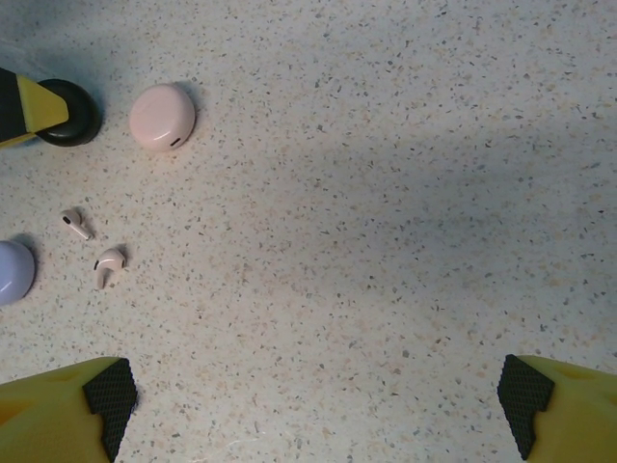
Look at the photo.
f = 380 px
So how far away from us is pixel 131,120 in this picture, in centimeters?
26.5 centimeters.

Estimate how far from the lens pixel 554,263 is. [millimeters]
186 millimeters.

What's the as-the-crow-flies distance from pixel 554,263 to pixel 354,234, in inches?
4.0 inches.

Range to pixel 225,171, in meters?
0.256 meters.

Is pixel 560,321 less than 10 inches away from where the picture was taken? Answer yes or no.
Yes.

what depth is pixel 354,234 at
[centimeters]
22.0 centimeters.

